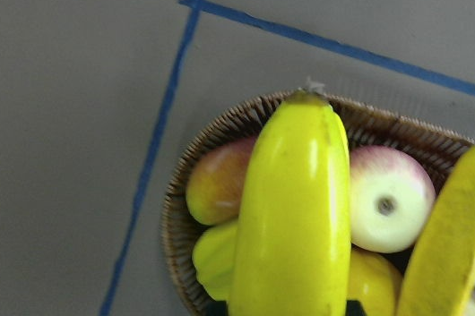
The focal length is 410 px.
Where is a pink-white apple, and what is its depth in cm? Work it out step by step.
Position in the image: (392, 194)
Endpoints: (392, 148), (392, 251)
Apparent size = 251 − 148 = 103 px
Real size ≈ 7.6 cm
Depth = focal length × real size / apparent size = 410 × 7.6 / 103 = 30.3 cm
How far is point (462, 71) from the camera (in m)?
0.366
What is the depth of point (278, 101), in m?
0.339
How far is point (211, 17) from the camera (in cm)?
38.2
